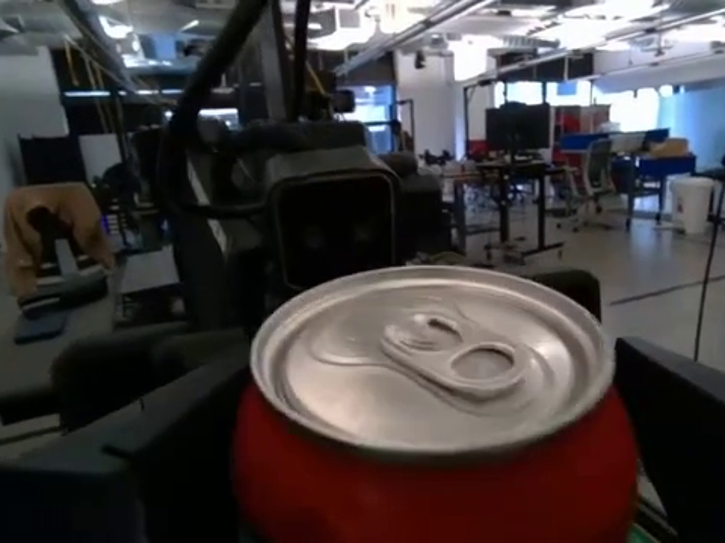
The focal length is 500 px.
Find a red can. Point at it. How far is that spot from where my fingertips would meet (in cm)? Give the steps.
Where the fingertips would meet: pixel (435, 359), depth ~ 10.9 cm
Red can: pixel (434, 430), depth ~ 7.0 cm
Ahead = object depth - fingertip depth = 7.0 - 10.9 = -3.9 cm
Right of the fingertips ~ -0.4 cm
Down from the fingertips ~ 0.4 cm
Straight-line distance = sqrt(ahead**2 + right**2 + down**2) = sqrt((-3.9)**2 + (-0.4)**2 + 0.4**2) = 3.9 cm
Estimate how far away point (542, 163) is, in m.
5.04
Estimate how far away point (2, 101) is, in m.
4.89
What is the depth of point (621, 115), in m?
5.62
